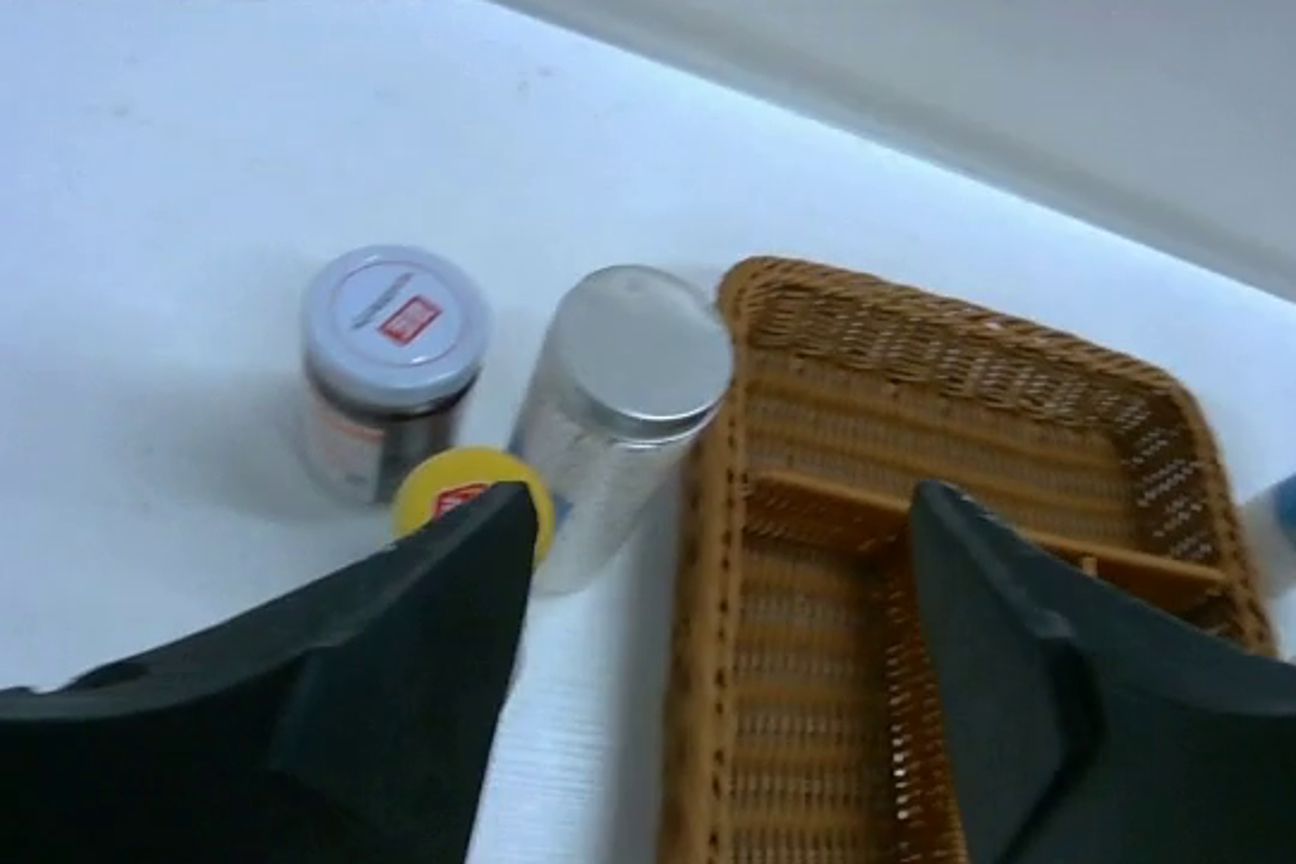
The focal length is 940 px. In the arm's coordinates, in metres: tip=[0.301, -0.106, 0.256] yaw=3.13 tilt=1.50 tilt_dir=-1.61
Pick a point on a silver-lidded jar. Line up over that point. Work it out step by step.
Silver-lidded jar: pixel (636, 362)
Spot straight below the gripper: (476, 808)
Gap right in the picture ≈ 0.008 m
Gap up in the picture ≈ 0.099 m
Picture right, in the arm's axes = (cos(yaw), sin(yaw)) = (cos(3.13), sin(3.13)) = (-1.000, 0.012)
Picture up, in the arm's axes = (-sin(yaw), cos(yaw)) = (-0.012, -1.000)
Move = gap right × picture right + gap up × picture up = 0.008 × (-1.000, 0.012) + 0.099 × (-0.012, -1.000) = (-0.009, -0.099) m
Goal = tip + move = (0.301, -0.106) + (-0.009, -0.099) = (0.292, -0.205) m
Distance to move = √((-0.009)² + (-0.099)²) = 0.099 m
Lined up before moving (within 0.02 m)? 0.099 ≥ 0.02, so no
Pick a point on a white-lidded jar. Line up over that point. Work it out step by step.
White-lidded jar: pixel (396, 321)
Spot straight below the gripper: (476, 808)
Gap right in the picture ≈ -0.064 m
Gap up in the picture ≈ 0.131 m
Picture right, in the arm's axes = (cos(yaw), sin(yaw)) = (cos(3.13), sin(3.13)) = (-1.000, 0.012)
Picture up, in the arm's axes = (-sin(yaw), cos(yaw)) = (-0.012, -1.000)
Move = gap right × picture right + gap up × picture up = -0.064 × (-1.000, 0.012) + 0.131 × (-0.012, -1.000) = (0.062, -0.132) m
Goal = tip + move = (0.301, -0.106) + (0.062, -0.132) = (0.363, -0.238) m
Distance to move = √(0.062² + (-0.132)²) = 0.146 m
Lined up before moving (within 0.02 m)? 0.146 ≥ 0.02, so no
